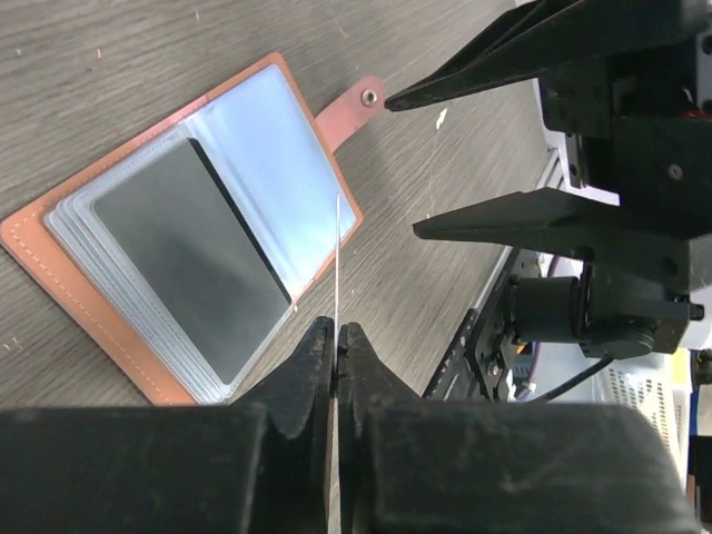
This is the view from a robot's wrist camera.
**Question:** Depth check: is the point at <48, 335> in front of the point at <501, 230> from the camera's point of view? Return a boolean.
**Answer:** true

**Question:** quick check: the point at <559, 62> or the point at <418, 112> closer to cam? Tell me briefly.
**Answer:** The point at <559, 62>, it seems.

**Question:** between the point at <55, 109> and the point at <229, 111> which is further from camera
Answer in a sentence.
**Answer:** It's the point at <229, 111>.

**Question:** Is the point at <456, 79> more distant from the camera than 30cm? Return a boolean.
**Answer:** false

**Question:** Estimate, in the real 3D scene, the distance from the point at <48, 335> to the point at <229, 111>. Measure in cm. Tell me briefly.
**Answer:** Roughly 11cm.

